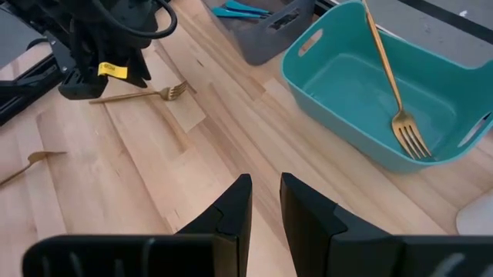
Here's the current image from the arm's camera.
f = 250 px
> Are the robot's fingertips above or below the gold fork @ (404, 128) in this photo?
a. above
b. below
b
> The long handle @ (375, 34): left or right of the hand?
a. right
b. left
a
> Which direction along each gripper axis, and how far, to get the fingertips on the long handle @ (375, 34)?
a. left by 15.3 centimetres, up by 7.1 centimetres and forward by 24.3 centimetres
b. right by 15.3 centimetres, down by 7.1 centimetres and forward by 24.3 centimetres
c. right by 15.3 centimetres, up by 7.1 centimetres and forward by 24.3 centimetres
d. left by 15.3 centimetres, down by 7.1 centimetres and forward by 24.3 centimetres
c
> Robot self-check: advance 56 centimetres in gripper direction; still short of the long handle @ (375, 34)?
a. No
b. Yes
a
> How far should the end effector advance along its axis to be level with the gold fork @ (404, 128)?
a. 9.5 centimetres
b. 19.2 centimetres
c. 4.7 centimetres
b
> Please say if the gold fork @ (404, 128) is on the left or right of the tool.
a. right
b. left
a
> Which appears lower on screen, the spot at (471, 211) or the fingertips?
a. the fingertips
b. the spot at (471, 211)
b
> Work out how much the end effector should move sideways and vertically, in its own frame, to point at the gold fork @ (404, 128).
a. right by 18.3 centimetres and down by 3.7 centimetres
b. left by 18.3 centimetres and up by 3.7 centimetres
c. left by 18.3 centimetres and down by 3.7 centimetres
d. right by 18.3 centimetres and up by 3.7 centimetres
a
